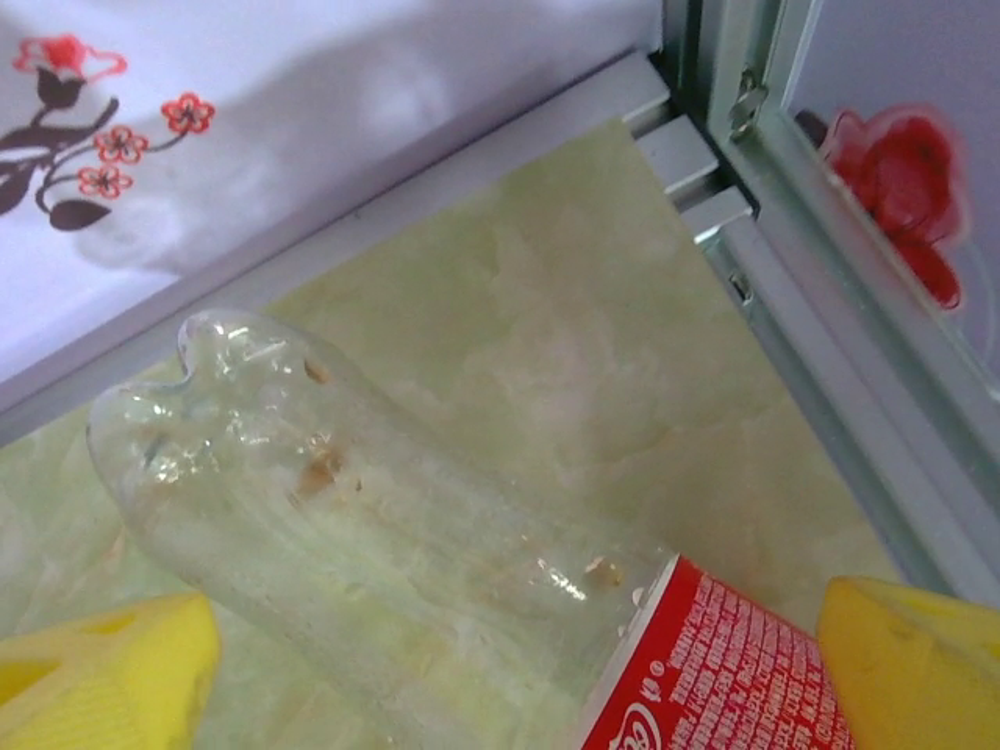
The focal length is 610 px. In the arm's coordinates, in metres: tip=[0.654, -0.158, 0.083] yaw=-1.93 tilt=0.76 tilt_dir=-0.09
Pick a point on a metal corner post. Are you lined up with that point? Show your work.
Metal corner post: pixel (782, 188)
Going straight down, the gripper lands at: (574, 594)
Offset right in the image ≈ 0.067 m
Offset up in the image ≈ 0.119 m
Image right, in the arm's axes = (cos(yaw), sin(yaw)) = (cos(-1.93), sin(-1.93)) = (-0.352, -0.936)
Image up, in the arm's axes = (-sin(yaw), cos(yaw)) = (0.936, -0.352)
Move = offset right × image right + offset up × image up = 0.067 × (-0.352, -0.936) + 0.119 × (0.936, -0.352) = (0.088, -0.105) m
New position = tip + move = (0.654, -0.158) + (0.088, -0.105) = (0.742, -0.263) m
Distance to move = √(0.088² + (-0.105)²) = 0.137 m
Lined up (within 0.02 m)? 0.137 ≥ 0.02, so no
